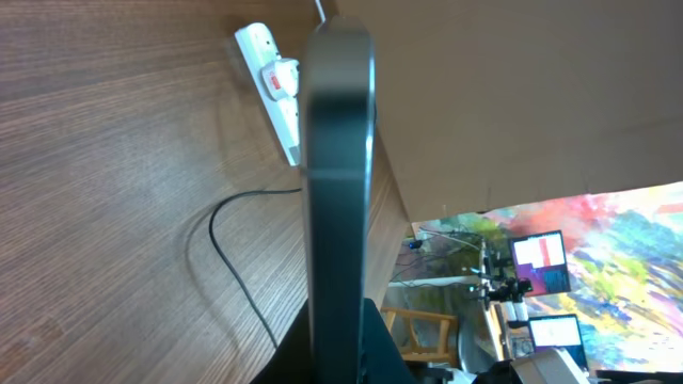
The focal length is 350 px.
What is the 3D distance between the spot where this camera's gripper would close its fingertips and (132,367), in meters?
0.278

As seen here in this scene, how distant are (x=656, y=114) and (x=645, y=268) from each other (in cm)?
198.5

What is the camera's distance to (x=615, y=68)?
0.670 meters

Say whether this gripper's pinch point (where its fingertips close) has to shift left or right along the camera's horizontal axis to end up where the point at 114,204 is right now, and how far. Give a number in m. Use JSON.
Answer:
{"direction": "left", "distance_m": 0.193}

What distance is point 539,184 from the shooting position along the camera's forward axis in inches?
32.14

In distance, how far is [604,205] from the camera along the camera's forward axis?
2080 mm

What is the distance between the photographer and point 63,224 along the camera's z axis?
258 mm

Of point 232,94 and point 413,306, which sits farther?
point 413,306

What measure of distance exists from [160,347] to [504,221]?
241.6cm

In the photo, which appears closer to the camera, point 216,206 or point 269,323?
point 216,206

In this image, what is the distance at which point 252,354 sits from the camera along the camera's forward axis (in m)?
0.400

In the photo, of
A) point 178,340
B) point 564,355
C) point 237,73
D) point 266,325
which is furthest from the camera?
point 237,73

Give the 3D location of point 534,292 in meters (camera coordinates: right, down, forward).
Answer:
(1.331, 0.690, 2.379)

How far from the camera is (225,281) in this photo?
0.384m

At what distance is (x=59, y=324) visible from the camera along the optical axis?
9.66 inches

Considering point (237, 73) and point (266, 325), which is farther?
point (237, 73)

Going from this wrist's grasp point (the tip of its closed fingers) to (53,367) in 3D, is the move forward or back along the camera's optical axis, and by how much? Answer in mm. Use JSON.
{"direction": "forward", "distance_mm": 144}

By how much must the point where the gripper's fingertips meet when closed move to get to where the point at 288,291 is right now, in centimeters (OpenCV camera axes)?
(-7.2, 10.2, 38.1)

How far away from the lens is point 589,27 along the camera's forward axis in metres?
0.654

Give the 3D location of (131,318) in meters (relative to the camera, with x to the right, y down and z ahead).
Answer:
(-0.178, 0.106, 0.290)

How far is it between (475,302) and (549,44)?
1674 millimetres

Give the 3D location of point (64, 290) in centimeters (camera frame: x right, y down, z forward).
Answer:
(-20.4, 7.2, 25.1)

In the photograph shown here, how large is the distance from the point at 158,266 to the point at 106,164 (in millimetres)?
100

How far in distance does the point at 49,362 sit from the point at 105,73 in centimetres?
23.4

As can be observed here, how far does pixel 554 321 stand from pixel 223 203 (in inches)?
93.43

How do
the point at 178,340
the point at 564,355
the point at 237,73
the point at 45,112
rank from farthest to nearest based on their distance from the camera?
the point at 237,73
the point at 178,340
the point at 45,112
the point at 564,355

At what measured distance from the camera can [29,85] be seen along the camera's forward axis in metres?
0.255
